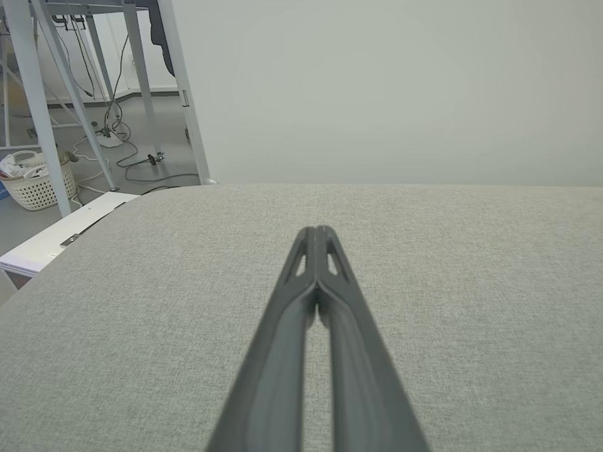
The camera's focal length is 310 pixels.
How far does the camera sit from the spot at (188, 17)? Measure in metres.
0.564
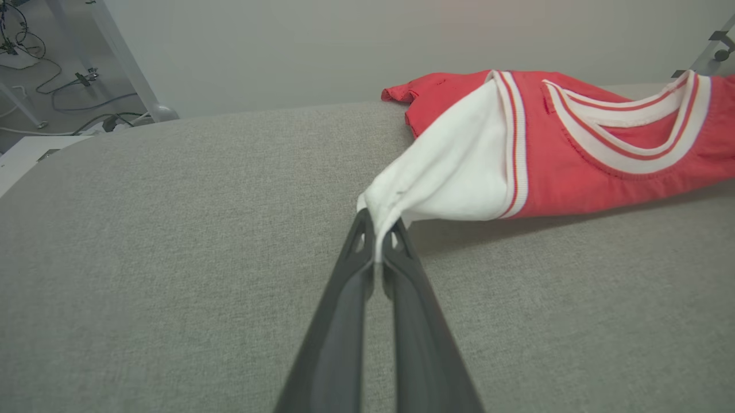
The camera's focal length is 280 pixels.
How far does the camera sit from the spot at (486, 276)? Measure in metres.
0.182
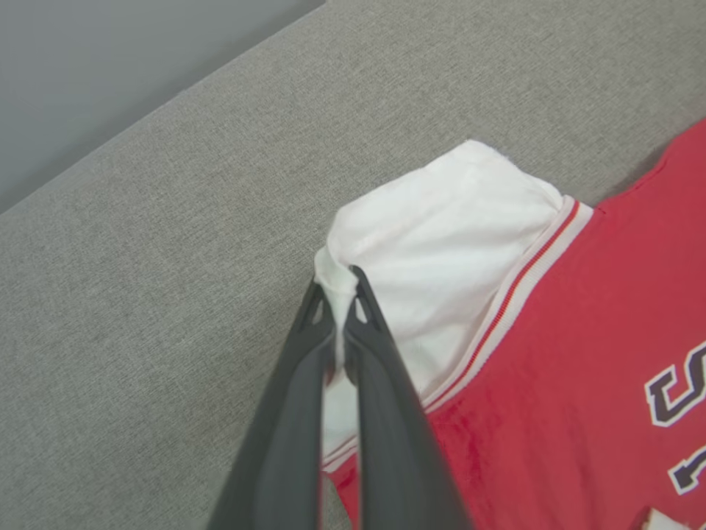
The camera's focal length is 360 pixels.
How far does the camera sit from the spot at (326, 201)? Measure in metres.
0.195
